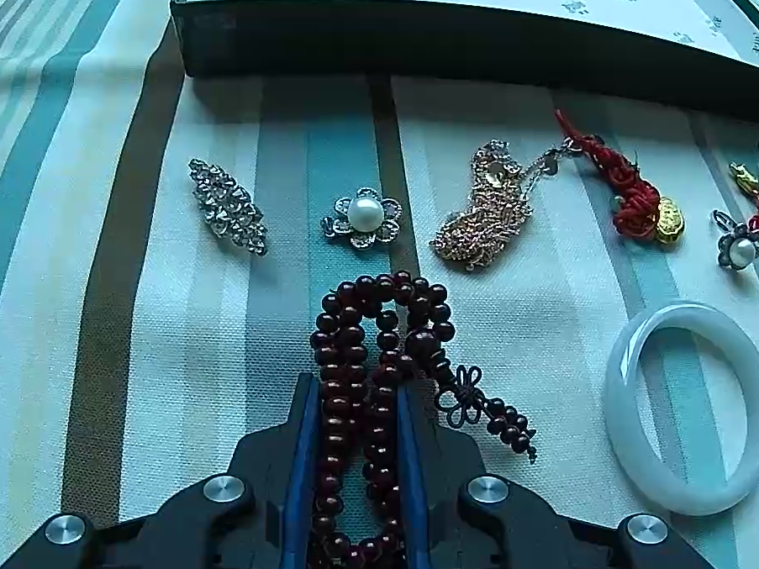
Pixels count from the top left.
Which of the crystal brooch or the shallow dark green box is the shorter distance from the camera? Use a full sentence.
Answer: Of the crystal brooch and the shallow dark green box, nearest the camera position is the crystal brooch.
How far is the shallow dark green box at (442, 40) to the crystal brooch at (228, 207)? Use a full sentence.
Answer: The real-world distance between the shallow dark green box and the crystal brooch is approximately 10.1 cm.
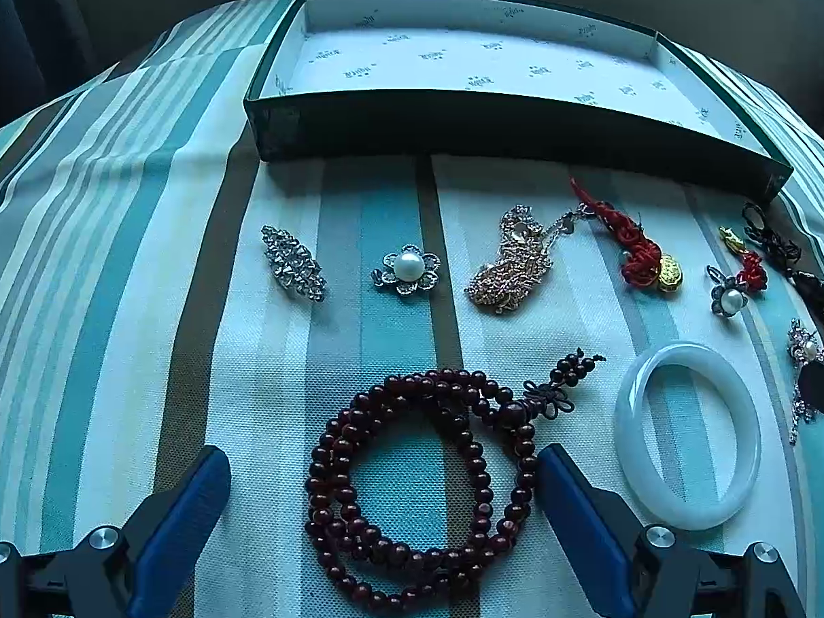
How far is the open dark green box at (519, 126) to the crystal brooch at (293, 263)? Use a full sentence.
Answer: The real-world distance between the open dark green box and the crystal brooch at (293, 263) is approximately 11.9 cm.
